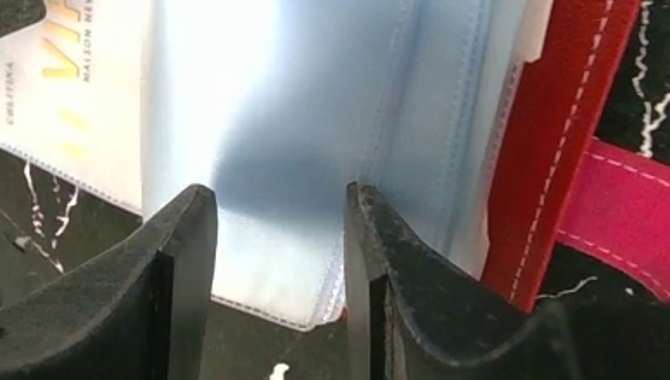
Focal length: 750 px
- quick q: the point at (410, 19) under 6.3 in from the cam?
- yes
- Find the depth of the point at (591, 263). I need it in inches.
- About 5.5 in from the camera.
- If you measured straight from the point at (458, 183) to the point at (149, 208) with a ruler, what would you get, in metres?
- Best guess: 0.084 m.
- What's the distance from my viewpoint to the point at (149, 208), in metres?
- Approximately 0.186 m.
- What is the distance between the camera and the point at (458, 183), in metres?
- I'd say 0.137 m.
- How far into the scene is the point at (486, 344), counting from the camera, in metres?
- 0.073 m or so.
